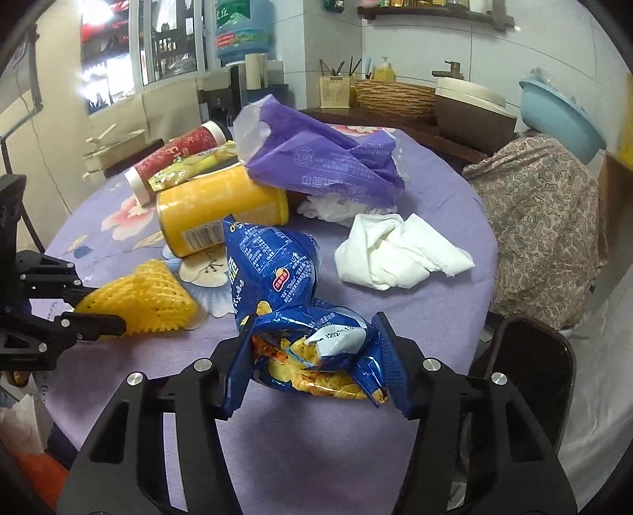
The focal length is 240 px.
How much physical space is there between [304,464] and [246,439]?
3.4 centimetres

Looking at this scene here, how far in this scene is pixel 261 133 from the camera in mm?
171

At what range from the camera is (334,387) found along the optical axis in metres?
0.095

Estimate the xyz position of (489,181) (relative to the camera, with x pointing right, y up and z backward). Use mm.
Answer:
(475, 204, -519)

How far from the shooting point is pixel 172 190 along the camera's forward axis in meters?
0.183

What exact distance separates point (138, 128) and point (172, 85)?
27.5 cm

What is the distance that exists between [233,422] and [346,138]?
211 mm

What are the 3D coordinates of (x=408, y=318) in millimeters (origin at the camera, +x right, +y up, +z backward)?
(64, -43, -158)

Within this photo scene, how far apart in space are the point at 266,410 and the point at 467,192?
31.5 cm

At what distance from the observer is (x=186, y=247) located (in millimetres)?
193

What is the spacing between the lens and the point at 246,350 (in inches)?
3.66

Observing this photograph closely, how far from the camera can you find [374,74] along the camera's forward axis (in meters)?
0.928

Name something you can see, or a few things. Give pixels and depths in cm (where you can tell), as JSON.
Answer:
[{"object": "dark chair", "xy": [526, 380]}, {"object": "blue snack bag", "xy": [273, 269], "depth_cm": 12.1}]

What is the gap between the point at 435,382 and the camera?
2.55 inches

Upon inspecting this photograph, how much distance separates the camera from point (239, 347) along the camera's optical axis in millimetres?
88

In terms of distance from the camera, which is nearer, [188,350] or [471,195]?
[188,350]

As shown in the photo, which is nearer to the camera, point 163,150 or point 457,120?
point 163,150

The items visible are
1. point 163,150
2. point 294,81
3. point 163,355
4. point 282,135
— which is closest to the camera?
point 163,355
